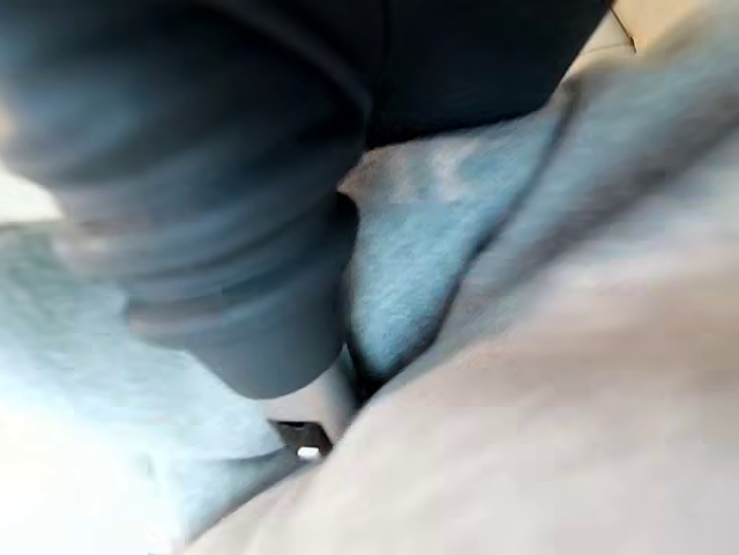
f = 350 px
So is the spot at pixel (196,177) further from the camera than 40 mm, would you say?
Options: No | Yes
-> Yes
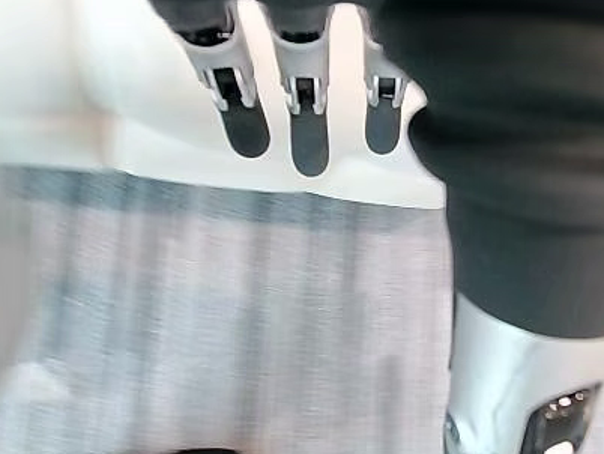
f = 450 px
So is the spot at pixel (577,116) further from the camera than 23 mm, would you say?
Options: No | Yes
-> Yes
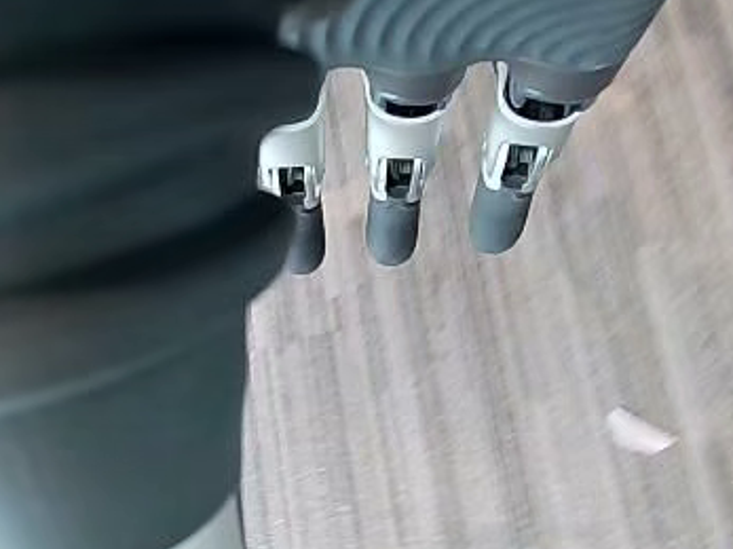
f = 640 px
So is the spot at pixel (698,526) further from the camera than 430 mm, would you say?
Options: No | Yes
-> Yes
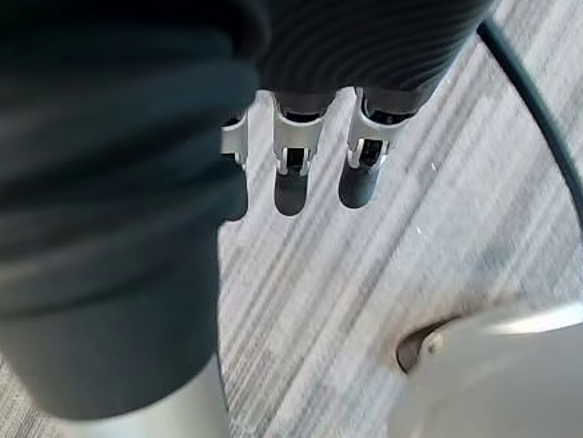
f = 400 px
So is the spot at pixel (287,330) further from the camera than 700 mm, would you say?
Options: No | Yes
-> No
